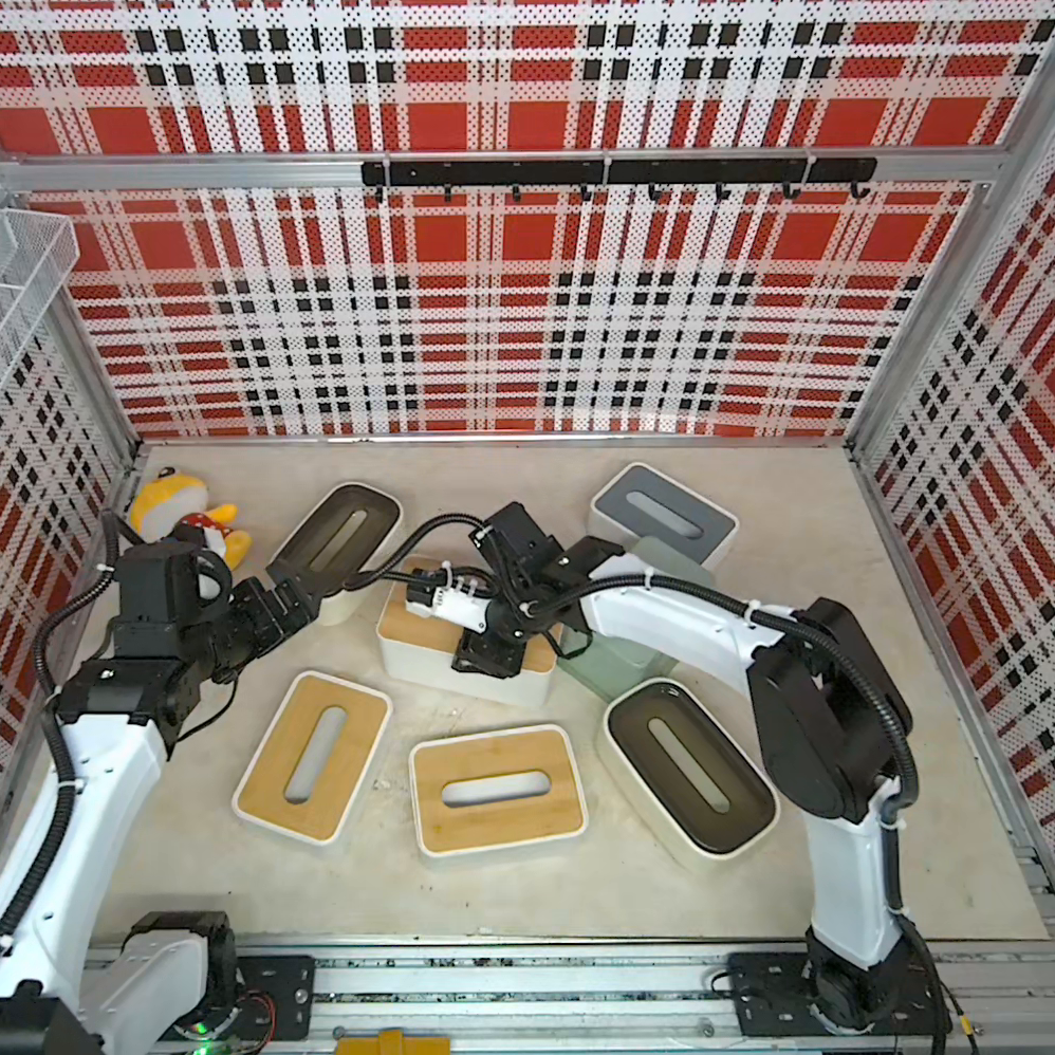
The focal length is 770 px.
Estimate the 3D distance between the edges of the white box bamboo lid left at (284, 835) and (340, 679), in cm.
17.6
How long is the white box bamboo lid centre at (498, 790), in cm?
18.3
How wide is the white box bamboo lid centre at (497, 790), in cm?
12.1
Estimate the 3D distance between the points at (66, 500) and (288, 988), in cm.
72.2
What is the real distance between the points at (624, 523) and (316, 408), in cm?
52.7
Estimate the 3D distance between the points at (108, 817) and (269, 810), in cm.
35.6
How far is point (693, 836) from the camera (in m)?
0.787
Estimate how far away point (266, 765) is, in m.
0.850
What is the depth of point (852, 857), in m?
0.569
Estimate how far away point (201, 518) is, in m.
1.072
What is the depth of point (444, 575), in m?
0.806
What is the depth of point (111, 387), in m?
1.182
